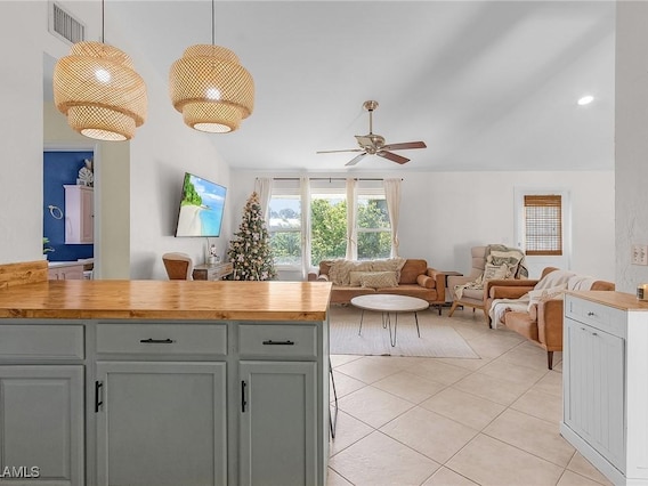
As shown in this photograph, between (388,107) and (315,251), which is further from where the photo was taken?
(315,251)

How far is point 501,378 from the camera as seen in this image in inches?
114

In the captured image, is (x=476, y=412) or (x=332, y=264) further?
(x=332, y=264)

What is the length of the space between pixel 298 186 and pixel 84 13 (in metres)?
4.01

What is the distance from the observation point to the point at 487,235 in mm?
6105

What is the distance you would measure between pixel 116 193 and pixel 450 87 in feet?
12.6

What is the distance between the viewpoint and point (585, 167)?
5.82 m

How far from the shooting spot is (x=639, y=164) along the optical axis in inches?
73.6

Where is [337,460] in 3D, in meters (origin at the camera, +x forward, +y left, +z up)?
(1.84, -0.08, -1.27)

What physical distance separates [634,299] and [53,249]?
5.73 metres

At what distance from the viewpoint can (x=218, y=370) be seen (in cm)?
138

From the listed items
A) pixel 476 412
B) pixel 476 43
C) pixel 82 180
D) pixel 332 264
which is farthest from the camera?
pixel 332 264

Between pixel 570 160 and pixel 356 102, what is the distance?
14.1 feet

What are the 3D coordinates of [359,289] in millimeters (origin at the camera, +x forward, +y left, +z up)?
(5230, -599, -766)

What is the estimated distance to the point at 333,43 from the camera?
3.13 meters

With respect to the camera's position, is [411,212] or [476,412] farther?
[411,212]

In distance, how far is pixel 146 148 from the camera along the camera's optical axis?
3.35 meters

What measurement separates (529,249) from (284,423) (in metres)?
6.33

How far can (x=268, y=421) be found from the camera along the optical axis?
1.37 metres

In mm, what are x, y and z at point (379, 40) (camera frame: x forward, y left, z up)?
(3070, -541, 1976)

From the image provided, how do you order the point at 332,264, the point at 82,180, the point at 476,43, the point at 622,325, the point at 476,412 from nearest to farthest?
1. the point at 622,325
2. the point at 476,412
3. the point at 476,43
4. the point at 82,180
5. the point at 332,264

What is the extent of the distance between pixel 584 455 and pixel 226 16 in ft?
13.9

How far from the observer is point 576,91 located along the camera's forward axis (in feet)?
12.6
